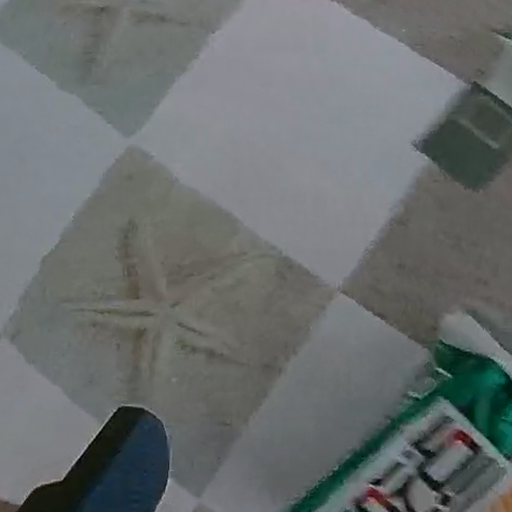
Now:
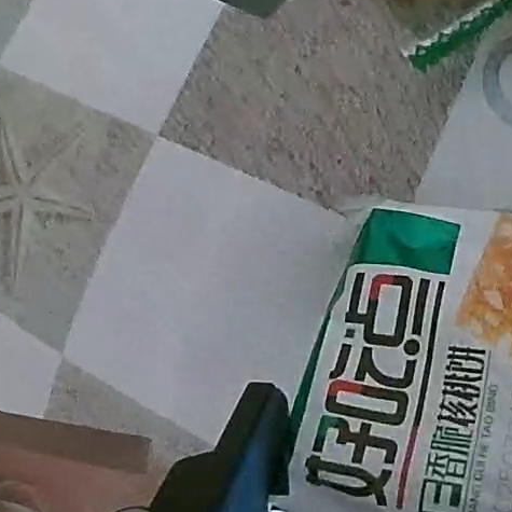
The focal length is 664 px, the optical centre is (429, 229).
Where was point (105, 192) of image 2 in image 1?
[269, 339]
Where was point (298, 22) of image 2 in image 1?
[504, 204]
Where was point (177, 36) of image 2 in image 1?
[370, 181]
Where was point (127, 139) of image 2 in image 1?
[300, 285]
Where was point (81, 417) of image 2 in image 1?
out of view
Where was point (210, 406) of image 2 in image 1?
out of view
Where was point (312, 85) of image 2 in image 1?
out of view
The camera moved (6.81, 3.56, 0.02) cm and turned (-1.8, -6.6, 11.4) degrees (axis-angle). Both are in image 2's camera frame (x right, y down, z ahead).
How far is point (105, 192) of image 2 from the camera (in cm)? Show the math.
In image 1: (269, 339)
Lens distortion: too large to triangulate
Depth ≈ 15.5 cm
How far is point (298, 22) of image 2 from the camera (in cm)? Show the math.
In image 1: (504, 204)
Lens distortion: too large to triangulate
Depth ≈ 16.0 cm
